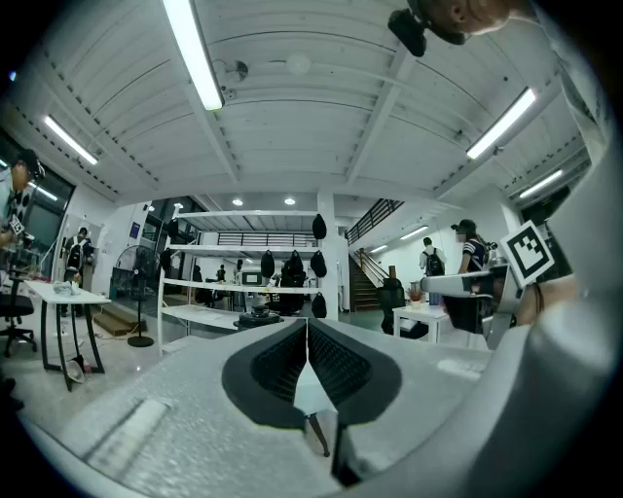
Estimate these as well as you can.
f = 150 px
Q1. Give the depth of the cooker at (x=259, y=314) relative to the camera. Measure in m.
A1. 0.78

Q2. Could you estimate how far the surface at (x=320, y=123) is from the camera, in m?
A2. 1.49

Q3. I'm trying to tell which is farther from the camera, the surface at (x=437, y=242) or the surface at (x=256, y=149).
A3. surface at (x=437, y=242)

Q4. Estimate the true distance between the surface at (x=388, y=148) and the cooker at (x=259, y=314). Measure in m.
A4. 2.53

